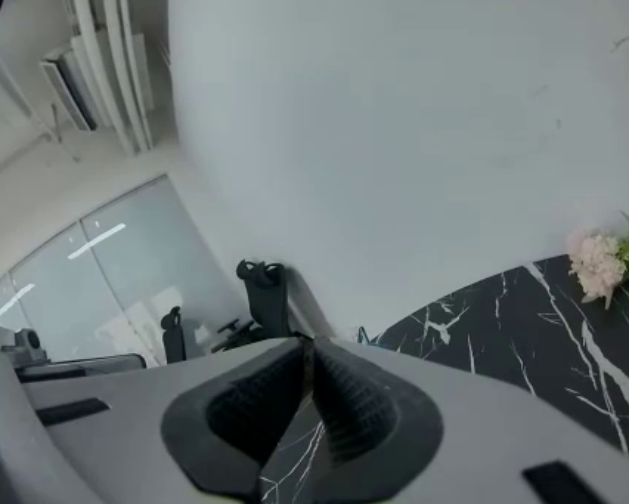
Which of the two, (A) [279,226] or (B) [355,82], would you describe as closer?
(B) [355,82]

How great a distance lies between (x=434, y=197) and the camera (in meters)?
0.487

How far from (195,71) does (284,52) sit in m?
0.930

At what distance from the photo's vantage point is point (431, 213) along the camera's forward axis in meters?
0.516

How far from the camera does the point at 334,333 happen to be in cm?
159.5

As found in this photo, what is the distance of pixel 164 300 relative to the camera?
2.078 m

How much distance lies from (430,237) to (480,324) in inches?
10.05

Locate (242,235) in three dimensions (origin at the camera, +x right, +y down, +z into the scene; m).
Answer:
(-0.668, -0.145, 2.018)

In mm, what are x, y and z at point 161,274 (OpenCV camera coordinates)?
(-1609, 267, 2091)

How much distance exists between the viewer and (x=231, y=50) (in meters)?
0.682

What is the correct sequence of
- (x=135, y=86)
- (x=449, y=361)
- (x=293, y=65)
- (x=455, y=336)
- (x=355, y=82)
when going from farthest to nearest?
1. (x=135, y=86)
2. (x=293, y=65)
3. (x=355, y=82)
4. (x=455, y=336)
5. (x=449, y=361)

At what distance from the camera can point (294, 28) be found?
448mm

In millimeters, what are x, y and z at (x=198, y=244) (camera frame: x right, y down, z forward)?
(-1271, -62, 2282)

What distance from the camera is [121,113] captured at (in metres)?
1.474

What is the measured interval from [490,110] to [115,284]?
115.36 inches

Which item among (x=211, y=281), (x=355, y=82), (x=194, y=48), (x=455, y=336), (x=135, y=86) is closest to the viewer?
(x=455, y=336)

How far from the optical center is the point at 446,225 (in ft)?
1.649

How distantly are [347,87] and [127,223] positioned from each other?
8.522 ft

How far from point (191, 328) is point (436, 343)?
242.2 cm

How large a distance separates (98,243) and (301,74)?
8.722 feet

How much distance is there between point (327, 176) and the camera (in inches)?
28.73

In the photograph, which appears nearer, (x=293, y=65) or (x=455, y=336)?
(x=455, y=336)

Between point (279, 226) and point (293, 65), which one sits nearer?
point (293, 65)
